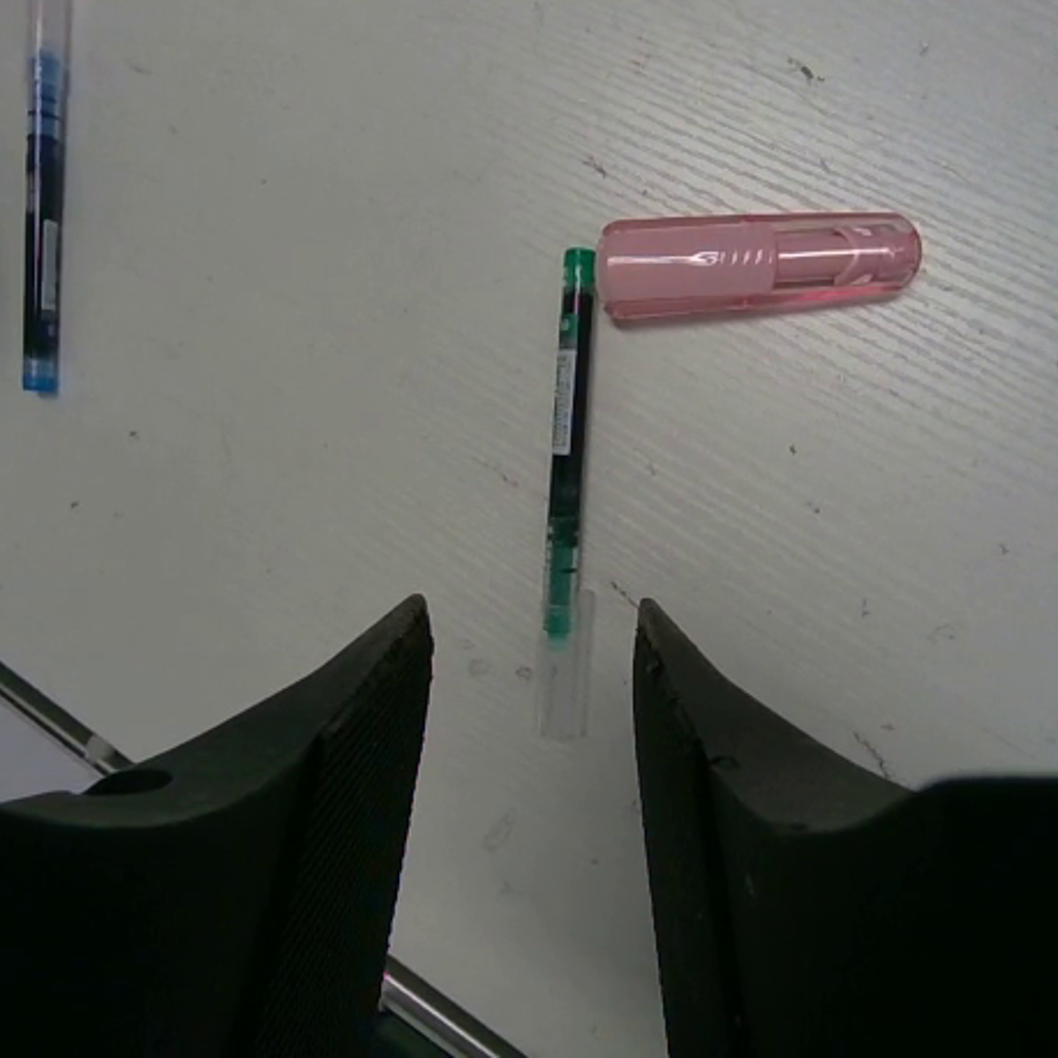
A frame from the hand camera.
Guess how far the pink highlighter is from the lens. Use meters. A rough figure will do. ~0.24m
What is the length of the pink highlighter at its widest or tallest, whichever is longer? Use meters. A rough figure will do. ~0.09m
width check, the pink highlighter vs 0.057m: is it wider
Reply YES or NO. NO
